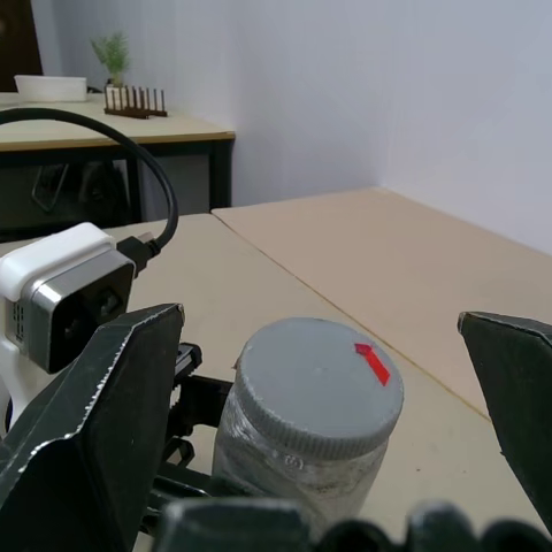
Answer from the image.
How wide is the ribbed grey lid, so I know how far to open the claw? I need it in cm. 5.1 centimeters
